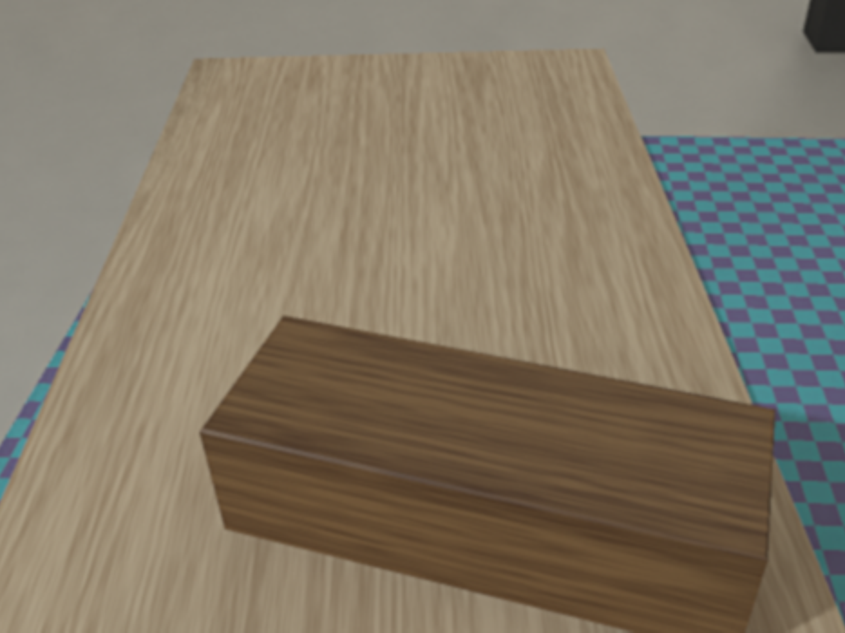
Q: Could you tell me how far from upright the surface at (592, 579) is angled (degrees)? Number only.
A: 0
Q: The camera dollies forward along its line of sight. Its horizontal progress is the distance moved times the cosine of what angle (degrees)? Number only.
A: 39
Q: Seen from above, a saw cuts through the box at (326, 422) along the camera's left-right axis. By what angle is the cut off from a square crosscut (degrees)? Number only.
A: 70
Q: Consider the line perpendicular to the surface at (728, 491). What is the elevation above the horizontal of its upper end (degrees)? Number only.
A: 90
